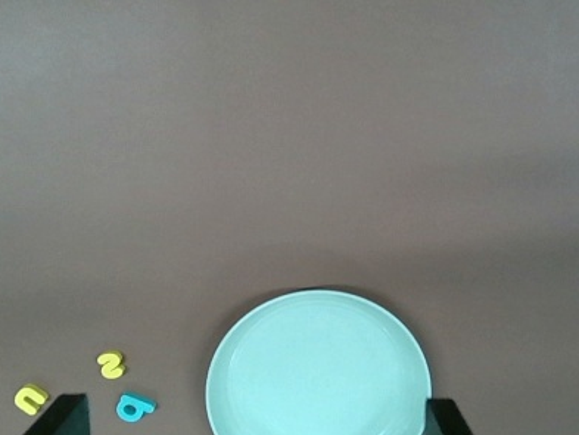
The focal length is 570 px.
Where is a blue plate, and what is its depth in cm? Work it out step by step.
Location: (317, 391)
Opposite edges: (206, 393), (429, 393)
Span in pixels = 429 - 206 = 223 px
Real span ≈ 19.6 cm
Distance = focal length * real span / span in pixels = 570 * 19.6 / 223 = 50.1 cm
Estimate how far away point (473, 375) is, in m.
0.521
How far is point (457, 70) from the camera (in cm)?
47.1
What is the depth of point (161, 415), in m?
0.529
